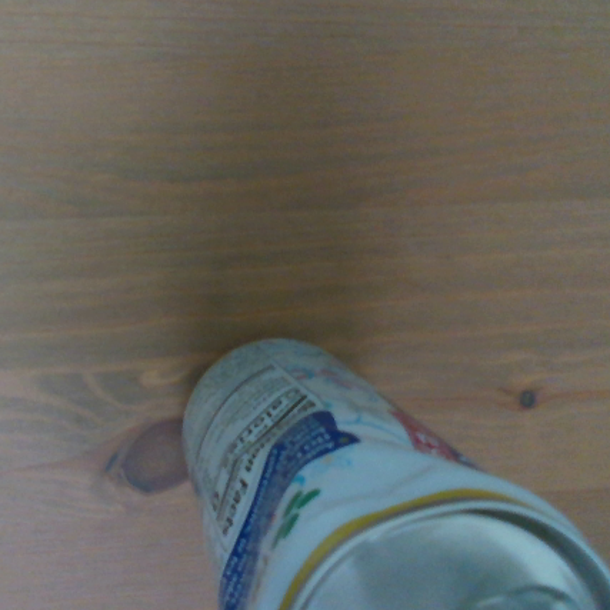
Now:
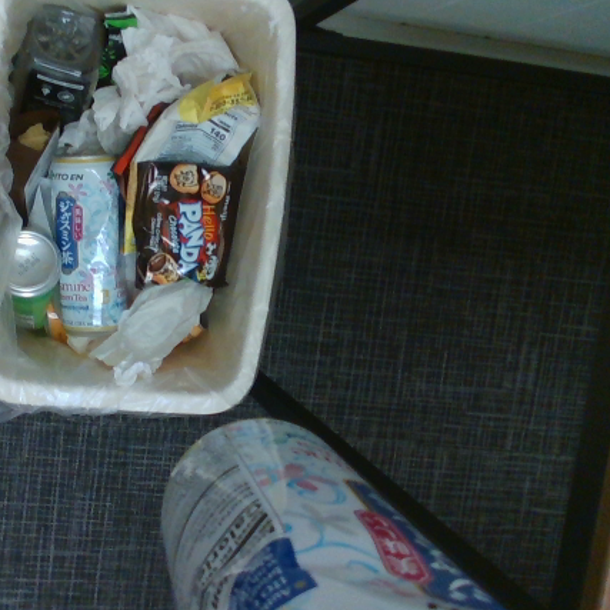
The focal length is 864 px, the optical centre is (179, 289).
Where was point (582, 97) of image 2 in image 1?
hidden
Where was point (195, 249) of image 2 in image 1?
out of view
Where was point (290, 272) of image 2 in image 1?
hidden
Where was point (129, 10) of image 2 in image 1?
out of view
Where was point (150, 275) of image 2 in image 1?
out of view
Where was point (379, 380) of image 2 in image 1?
hidden
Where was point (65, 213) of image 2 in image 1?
out of view
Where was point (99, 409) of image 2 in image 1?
out of view
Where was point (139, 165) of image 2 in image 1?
out of view
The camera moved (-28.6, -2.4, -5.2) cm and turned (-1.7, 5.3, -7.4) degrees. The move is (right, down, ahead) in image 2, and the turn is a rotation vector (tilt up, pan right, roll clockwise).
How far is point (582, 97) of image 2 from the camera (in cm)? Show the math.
Match in image 1: hidden, so can't triangulate
Estimated depth ≈ 107.6 cm
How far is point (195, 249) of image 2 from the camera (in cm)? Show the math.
Match in image 1: out of view, so can't triangulate
Estimated depth ≈ 68.5 cm
